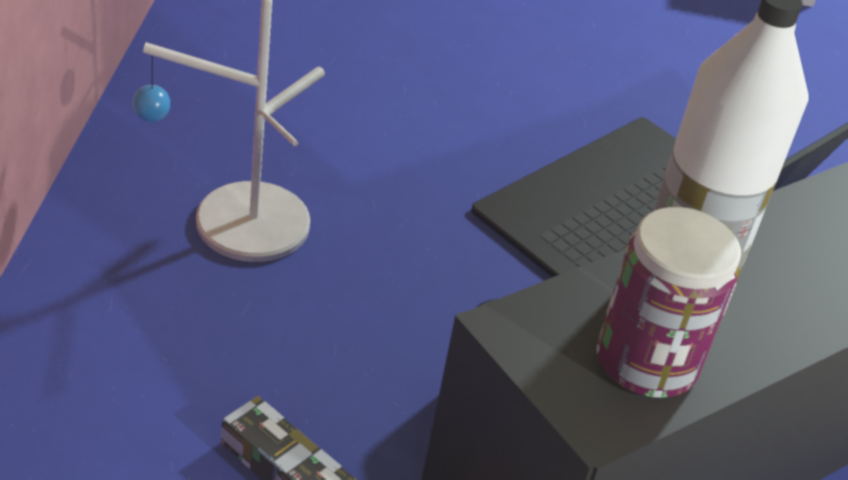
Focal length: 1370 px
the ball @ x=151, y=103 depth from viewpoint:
145 centimetres
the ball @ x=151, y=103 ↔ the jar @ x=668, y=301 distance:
65 centimetres
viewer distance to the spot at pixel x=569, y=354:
116 centimetres
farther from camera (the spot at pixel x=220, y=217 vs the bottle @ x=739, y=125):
The spot at pixel x=220, y=217
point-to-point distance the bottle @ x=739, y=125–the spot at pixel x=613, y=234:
58 centimetres
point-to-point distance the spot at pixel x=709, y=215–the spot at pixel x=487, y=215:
55 centimetres
